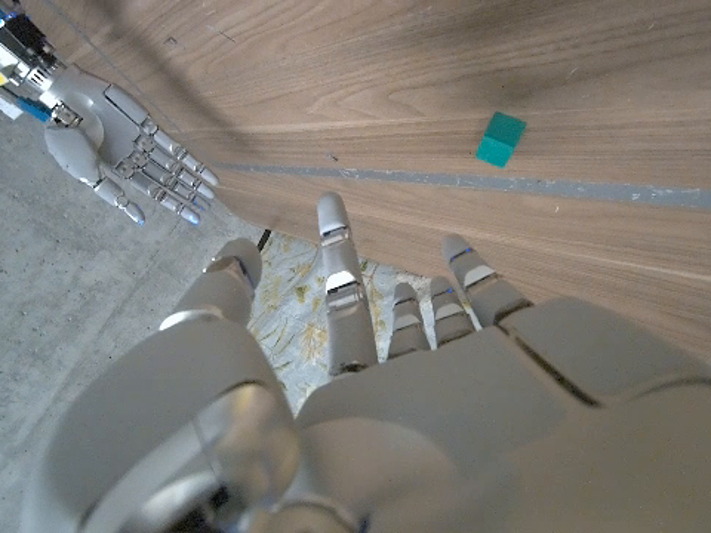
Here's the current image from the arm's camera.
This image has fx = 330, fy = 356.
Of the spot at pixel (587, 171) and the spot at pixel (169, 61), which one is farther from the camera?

The spot at pixel (169, 61).

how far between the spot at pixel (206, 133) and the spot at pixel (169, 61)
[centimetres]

About 15.0 cm.

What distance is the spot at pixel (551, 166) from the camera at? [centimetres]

About 28.1 cm.

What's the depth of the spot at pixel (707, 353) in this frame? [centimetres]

About 37.1 cm.

